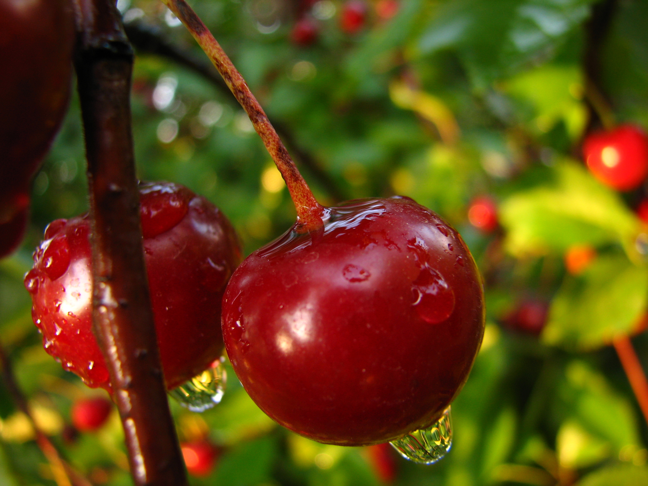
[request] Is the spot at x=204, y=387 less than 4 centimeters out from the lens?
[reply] no
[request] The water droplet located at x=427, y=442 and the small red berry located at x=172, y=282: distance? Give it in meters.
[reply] 0.023 meters
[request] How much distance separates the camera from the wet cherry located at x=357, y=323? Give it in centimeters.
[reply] 5.2 centimeters
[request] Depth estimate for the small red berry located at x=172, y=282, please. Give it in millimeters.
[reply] 58 millimeters
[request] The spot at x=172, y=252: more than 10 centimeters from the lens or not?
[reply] no
